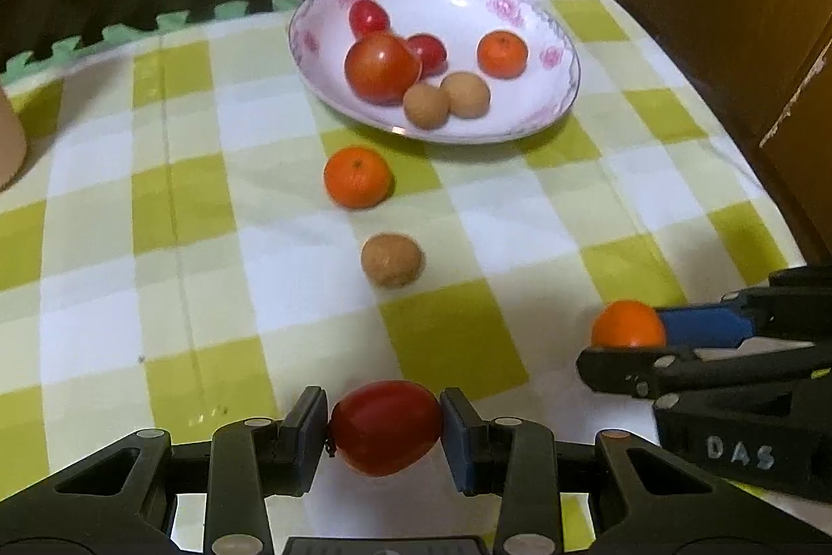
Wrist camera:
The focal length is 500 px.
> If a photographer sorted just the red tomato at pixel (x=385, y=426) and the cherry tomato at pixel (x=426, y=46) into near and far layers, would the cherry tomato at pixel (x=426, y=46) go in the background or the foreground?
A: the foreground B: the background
B
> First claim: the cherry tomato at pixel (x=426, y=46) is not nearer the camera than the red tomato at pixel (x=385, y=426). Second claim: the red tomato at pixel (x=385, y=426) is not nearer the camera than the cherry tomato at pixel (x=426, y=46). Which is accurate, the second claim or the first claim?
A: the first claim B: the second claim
A
